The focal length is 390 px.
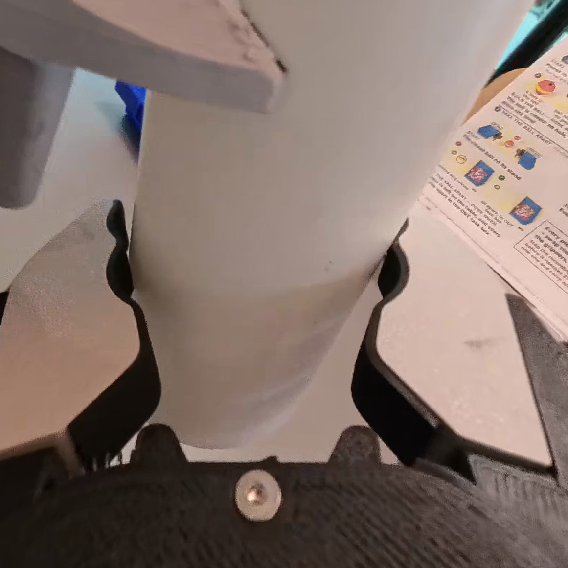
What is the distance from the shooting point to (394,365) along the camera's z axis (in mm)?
76

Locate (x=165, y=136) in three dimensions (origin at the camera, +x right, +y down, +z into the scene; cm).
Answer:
(-2.4, -3.0, 7.3)

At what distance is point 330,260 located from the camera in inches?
3.42

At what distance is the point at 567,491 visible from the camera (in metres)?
0.063

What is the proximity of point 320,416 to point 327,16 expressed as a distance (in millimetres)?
323

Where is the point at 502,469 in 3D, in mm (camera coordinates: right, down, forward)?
(31, 25, 65)

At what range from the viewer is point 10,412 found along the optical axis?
6.4 cm

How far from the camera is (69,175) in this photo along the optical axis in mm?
350

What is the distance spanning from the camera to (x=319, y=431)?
0.331 meters

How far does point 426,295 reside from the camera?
0.090m

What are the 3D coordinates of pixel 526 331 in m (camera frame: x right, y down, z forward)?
(0.047, 0.008, 0.084)

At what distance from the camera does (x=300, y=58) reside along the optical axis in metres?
0.056

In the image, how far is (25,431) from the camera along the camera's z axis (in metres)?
0.063
